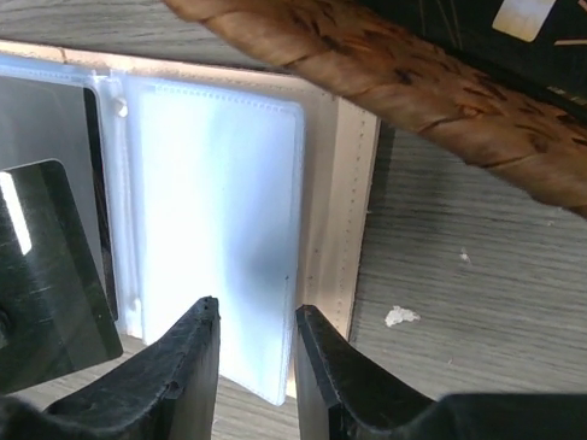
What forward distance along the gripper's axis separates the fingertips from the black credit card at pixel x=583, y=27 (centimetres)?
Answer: 1.1 cm
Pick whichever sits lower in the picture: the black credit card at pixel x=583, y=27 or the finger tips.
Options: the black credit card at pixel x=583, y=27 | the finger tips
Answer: the finger tips
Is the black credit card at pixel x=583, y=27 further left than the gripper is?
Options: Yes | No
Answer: No
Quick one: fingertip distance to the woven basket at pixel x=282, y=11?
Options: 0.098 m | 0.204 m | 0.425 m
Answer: 0.098 m
